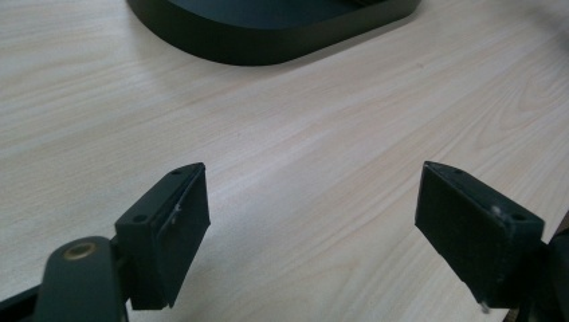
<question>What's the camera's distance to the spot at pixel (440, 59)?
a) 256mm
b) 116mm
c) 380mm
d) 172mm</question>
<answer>a</answer>
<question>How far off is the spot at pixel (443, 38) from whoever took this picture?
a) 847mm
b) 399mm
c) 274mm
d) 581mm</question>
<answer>c</answer>
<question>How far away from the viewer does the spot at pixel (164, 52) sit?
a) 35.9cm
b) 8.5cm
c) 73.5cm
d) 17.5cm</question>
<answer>d</answer>
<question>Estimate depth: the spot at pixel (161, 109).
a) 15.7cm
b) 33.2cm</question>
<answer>a</answer>
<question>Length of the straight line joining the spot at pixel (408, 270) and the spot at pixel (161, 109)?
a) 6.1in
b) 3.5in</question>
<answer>a</answer>
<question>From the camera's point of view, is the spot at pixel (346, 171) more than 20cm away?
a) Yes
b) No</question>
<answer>b</answer>
